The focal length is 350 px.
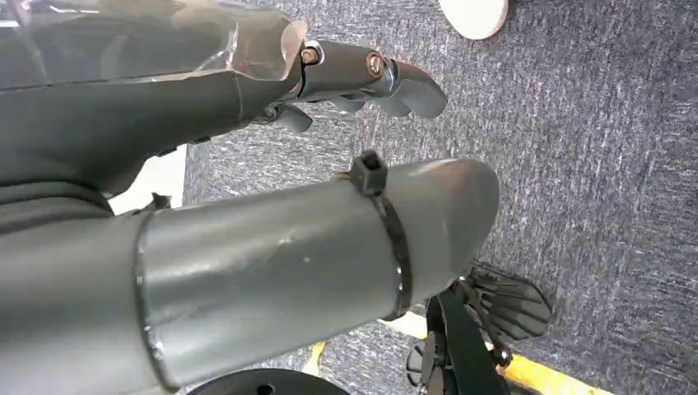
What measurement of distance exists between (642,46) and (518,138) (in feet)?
0.603

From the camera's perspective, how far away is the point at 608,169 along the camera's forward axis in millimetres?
481

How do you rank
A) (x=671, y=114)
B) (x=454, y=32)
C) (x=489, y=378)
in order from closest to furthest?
(x=489, y=378) < (x=671, y=114) < (x=454, y=32)

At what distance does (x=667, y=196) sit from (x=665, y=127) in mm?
88

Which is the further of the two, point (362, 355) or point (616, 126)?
point (362, 355)

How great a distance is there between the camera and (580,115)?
49.5cm

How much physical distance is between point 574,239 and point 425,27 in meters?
0.422

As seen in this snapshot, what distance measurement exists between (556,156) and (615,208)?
0.104 m

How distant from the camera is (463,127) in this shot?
23.19 inches

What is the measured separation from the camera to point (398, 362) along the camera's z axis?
2.282 ft

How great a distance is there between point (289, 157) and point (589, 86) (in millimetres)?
595

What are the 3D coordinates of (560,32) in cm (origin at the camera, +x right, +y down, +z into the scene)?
(29.4, -24.0, 50.1)

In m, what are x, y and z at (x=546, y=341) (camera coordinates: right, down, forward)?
(0.295, 0.220, 0.538)

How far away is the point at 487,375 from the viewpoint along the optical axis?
12.49 inches

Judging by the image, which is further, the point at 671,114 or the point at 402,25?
the point at 402,25

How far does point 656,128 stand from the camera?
0.450 metres

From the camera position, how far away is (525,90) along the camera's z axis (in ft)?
1.746

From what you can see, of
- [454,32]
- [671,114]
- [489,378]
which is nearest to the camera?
[489,378]

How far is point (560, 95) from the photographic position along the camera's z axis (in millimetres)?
507

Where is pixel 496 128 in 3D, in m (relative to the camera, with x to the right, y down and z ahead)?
(0.225, -0.112, 0.559)

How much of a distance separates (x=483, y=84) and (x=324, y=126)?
335mm

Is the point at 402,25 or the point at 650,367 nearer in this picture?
the point at 650,367

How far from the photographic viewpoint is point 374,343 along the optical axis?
0.722 metres
